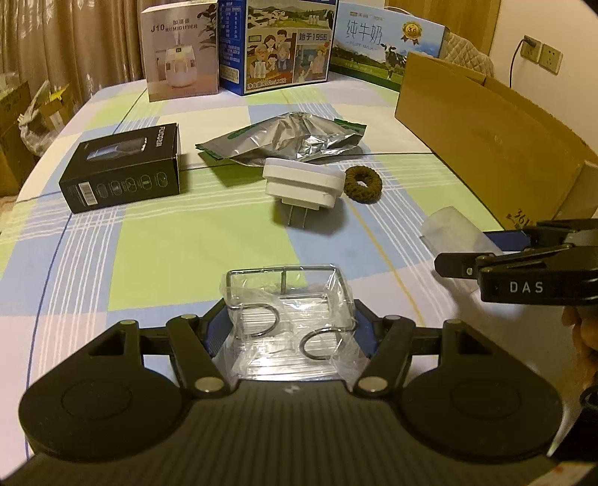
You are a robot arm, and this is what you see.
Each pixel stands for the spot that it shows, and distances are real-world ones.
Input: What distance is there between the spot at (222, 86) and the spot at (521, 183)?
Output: about 51.2 cm
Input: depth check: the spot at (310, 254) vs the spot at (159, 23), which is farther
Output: the spot at (159, 23)
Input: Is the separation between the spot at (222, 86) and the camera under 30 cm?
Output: no
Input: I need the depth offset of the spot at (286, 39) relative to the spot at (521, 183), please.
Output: about 19.7 cm
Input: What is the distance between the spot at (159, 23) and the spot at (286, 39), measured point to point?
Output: about 22.9 cm
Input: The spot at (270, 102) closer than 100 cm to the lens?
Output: yes
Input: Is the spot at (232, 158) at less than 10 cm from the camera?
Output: no
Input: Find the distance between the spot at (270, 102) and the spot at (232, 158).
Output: about 23.7 cm
